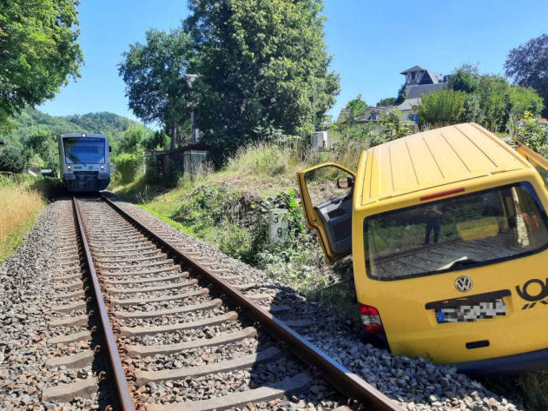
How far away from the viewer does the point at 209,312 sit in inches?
199

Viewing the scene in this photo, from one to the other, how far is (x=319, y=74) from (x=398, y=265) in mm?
28746

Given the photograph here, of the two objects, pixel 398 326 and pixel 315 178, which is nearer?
pixel 398 326

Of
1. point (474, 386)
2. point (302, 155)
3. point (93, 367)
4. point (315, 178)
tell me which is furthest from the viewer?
point (302, 155)

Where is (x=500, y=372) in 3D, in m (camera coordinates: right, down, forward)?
(1.69, 1.24, 3.09)

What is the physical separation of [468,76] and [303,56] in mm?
40230

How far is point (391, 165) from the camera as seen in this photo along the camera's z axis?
13.9ft

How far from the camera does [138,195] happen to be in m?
23.1

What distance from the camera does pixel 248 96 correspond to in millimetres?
24745

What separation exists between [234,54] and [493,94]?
61.1 feet

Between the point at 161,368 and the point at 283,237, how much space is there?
455 centimetres

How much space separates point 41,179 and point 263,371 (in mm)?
28815

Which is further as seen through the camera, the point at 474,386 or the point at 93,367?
the point at 93,367

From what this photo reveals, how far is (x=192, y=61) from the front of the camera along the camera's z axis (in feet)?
107

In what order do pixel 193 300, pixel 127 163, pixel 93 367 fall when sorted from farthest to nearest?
1. pixel 127 163
2. pixel 193 300
3. pixel 93 367

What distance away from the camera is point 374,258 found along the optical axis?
3514 millimetres

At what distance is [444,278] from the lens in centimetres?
321

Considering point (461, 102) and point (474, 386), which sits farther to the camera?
point (461, 102)

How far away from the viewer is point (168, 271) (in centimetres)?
707

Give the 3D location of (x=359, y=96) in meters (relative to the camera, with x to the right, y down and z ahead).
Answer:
(2.60, -3.31, 12.68)

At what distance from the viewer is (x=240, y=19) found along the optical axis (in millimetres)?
23362

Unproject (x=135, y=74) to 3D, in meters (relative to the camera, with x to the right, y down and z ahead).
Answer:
(-13.74, -13.07, 42.31)

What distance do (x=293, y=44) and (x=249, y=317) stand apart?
2339 cm
